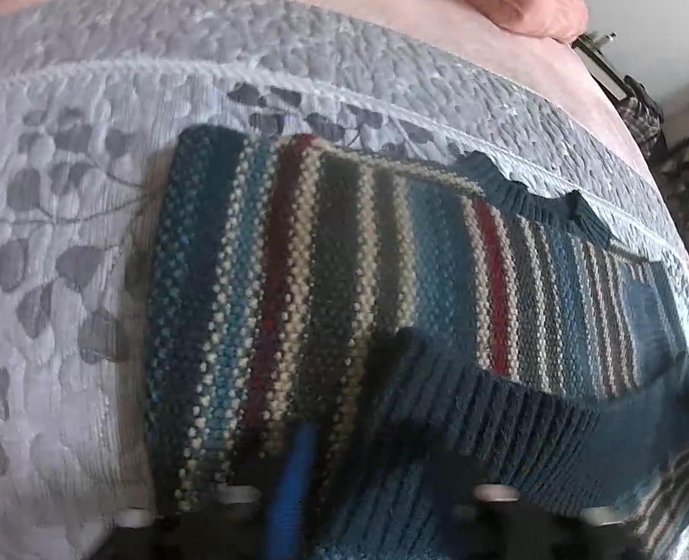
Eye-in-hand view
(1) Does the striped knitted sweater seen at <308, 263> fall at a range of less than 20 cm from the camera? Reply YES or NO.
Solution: YES
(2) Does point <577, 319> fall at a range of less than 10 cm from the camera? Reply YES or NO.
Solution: NO
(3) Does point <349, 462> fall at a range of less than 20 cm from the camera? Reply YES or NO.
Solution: YES
